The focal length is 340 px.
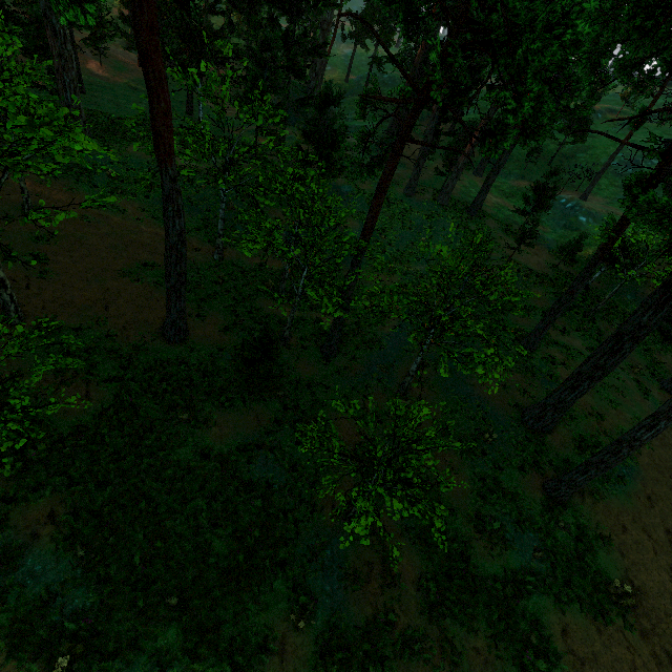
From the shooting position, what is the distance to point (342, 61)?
68.1 metres

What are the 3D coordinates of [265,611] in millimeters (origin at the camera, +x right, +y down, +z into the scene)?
(-1859, 7229, 8812)

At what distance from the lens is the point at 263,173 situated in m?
16.8

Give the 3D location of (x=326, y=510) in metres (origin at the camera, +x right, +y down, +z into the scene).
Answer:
(-0.33, 5.77, 11.09)

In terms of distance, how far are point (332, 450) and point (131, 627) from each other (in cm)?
619

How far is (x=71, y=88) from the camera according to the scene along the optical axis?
20.2m

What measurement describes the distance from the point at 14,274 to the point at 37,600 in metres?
12.9

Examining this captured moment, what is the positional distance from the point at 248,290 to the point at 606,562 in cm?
1960

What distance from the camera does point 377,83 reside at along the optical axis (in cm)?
1218

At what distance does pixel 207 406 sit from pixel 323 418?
4609 mm

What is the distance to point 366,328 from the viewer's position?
2047 cm

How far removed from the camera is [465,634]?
9406 millimetres

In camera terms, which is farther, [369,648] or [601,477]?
[601,477]

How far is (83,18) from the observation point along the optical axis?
6.71 meters

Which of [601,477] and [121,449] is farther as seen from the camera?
[601,477]

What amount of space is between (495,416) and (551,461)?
2.74m

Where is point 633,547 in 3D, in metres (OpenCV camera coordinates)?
(10.89, 7.74, 12.29)

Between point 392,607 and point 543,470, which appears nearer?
point 392,607

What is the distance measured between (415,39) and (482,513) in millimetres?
56498

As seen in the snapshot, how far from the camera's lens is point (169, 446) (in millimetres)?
11352

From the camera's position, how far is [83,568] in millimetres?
8398

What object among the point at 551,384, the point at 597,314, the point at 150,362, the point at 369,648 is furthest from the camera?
the point at 597,314

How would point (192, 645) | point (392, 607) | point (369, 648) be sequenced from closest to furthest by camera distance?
point (192, 645) < point (369, 648) < point (392, 607)
